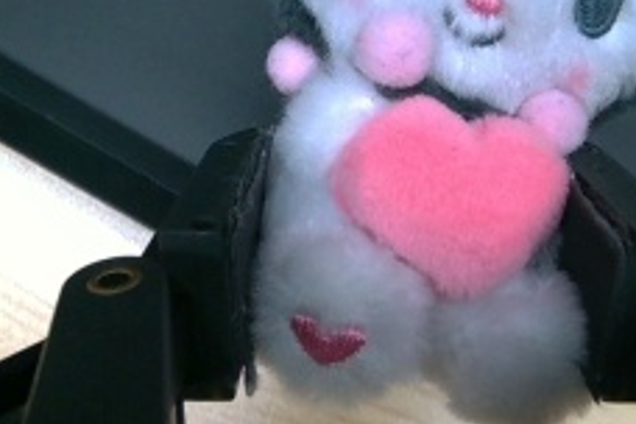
Side to side, the width of the pink heart at (453, 188) is about 0.026 metres.
